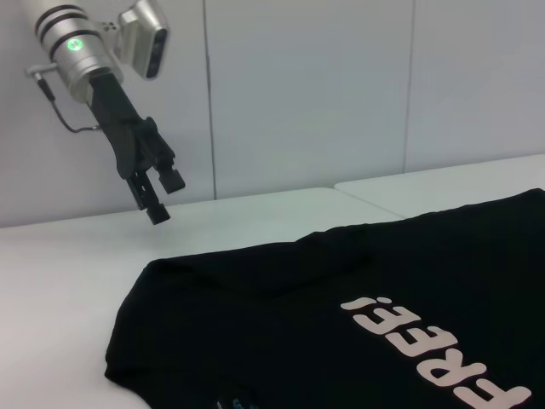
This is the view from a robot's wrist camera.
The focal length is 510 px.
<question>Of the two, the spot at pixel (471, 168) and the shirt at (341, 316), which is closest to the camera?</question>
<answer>The shirt at (341, 316).</answer>
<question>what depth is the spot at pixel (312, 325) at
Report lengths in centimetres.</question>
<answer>44.4 cm.</answer>
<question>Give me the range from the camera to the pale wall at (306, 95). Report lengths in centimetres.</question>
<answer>88.0 cm.</answer>
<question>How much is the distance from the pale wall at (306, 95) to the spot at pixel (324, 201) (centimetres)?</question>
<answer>19.1 cm.</answer>
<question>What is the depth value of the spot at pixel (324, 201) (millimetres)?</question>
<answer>828 mm.</answer>
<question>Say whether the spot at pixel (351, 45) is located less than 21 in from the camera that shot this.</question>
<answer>No.</answer>
